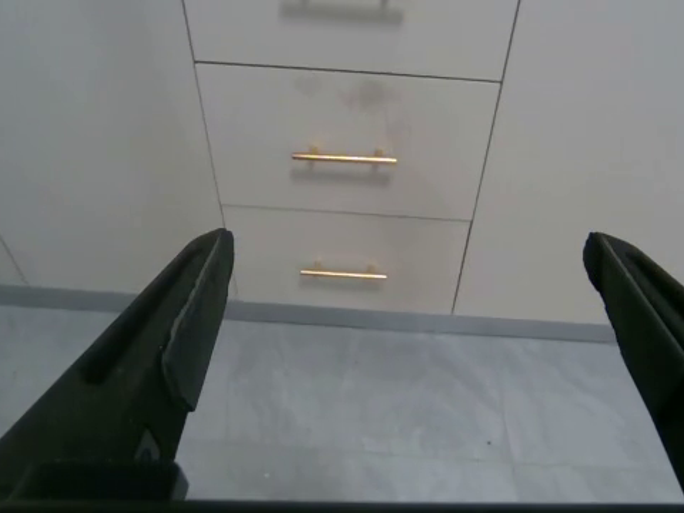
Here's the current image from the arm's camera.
Question: i need the depth for the spot at 411,319
Answer: 93.8 centimetres from the camera.

Question: Give me the direct distance from the spot at 371,406 to the spot at 411,319.
Answer: 20.1 centimetres

Question: Tell me the distance between the camera and the spot at 483,392.
Answer: The camera is 83.7 centimetres from the spot at 483,392.

Question: What distance is the spot at 523,451 from the camera at?
Answer: Roughly 77.2 centimetres.

Question: Looking at this photo, what's the depth of the spot at 67,309?
Answer: 99.9 centimetres from the camera.

Question: Estimate the distance from the camera to the spot at 242,195.
Answer: That's 72.9 centimetres.

